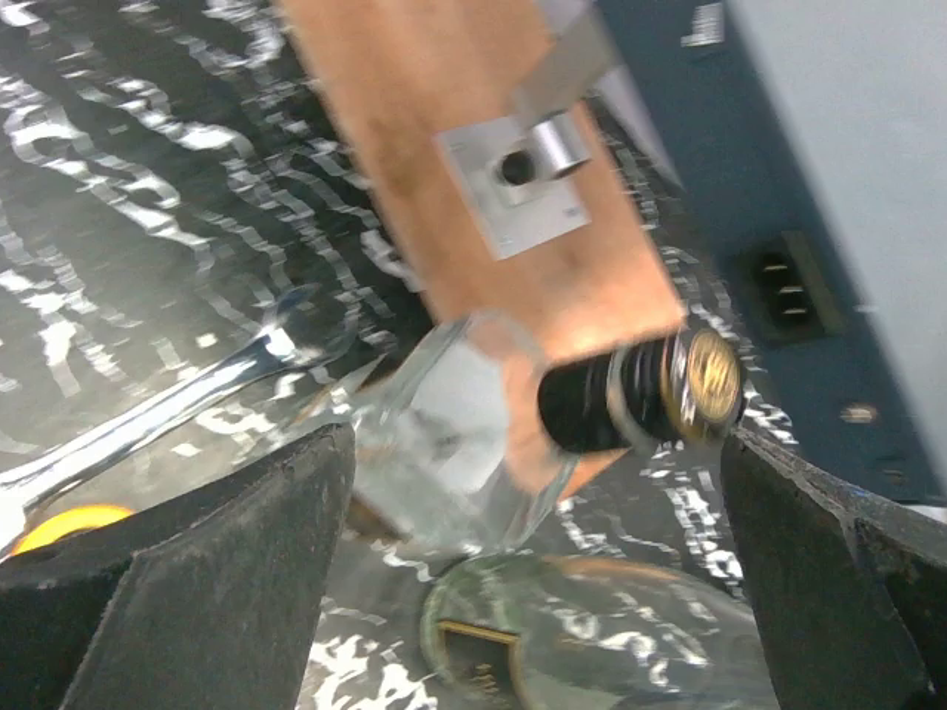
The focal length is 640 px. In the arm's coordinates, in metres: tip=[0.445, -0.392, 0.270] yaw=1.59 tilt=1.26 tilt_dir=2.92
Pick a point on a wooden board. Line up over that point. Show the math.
Wooden board: pixel (419, 62)
Where the gripper would land: (445, 459)
Error right in the picture ≈ 0.062 m (measured parallel to the ground, though from here the point appears left of the landing spot)
Error up in the picture ≈ 0.313 m
Picture right, in the arm's axes = (cos(yaw), sin(yaw)) = (cos(1.59), sin(1.59)) = (-0.019, 1.000)
Picture up, in the arm's axes = (-sin(yaw), cos(yaw)) = (-1.000, -0.019)
Move = error right × picture right + error up × picture up = 0.062 × (-0.019, 1.000) + 0.313 × (-1.000, -0.019) = (-0.314, 0.056) m
Target = tip + move = (0.445, -0.392) + (-0.314, 0.056) = (0.131, -0.336) m
Distance to move = √((-0.314)² + 0.056²) = 0.319 m
Lined up before the move (within 0.02 m)? 0.319 ≥ 0.02, so no
